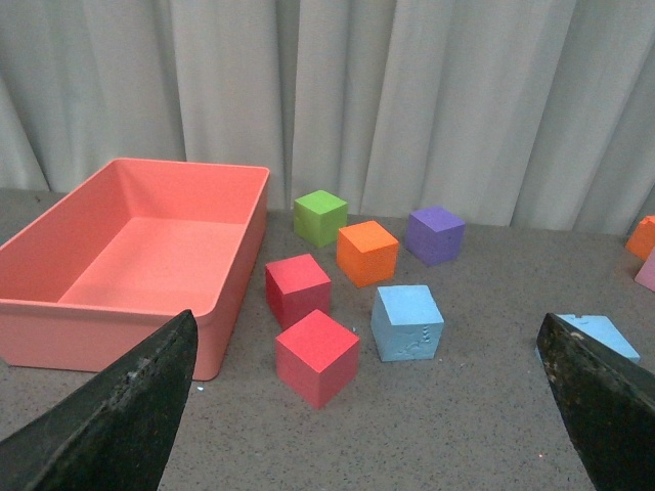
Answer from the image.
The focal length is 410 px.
Is the purple cube at (435, 230) more than 10cm in width? Return a boolean. -> false
I'm about to grab the red cube at (317, 352). How wide is it? -> The red cube at (317, 352): about 7.8cm.
